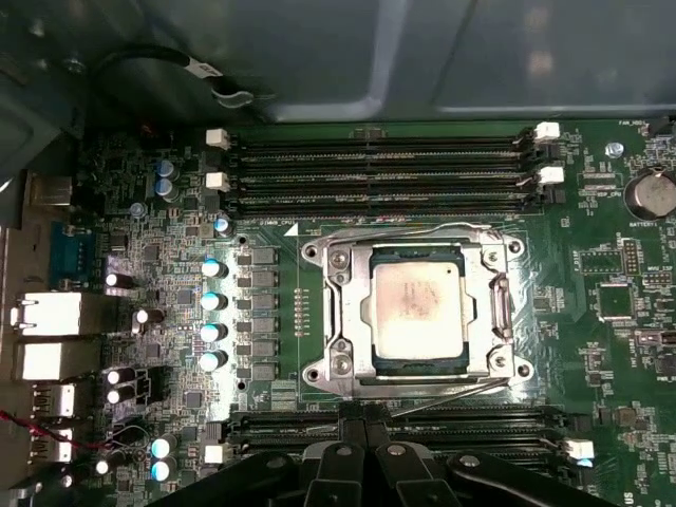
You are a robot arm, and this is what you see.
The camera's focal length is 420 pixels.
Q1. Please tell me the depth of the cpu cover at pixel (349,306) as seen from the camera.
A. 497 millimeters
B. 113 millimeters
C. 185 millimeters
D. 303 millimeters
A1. C.

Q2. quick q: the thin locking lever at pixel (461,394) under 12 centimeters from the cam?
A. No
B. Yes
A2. A.

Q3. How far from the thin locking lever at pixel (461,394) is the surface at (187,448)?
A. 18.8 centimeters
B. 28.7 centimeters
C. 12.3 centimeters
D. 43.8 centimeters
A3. C.

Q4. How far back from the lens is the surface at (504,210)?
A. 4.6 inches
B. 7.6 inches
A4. B.

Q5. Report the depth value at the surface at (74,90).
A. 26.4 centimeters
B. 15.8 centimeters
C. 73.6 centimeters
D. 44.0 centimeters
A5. B.

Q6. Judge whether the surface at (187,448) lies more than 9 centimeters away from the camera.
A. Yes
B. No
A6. A.

